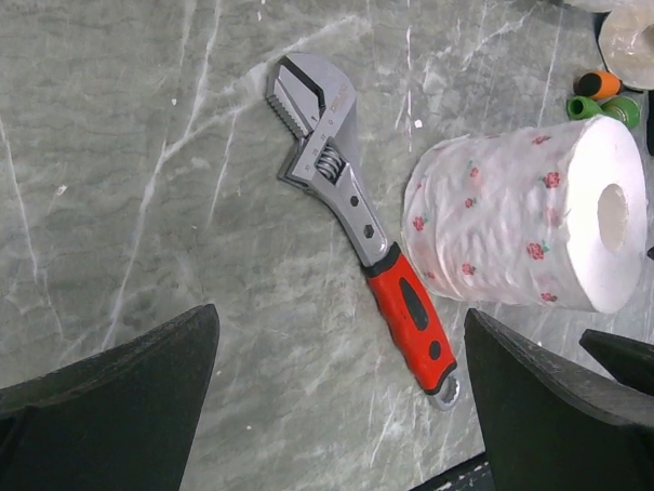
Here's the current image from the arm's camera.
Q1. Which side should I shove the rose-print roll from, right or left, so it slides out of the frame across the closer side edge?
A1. left

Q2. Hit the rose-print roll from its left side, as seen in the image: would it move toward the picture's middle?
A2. no

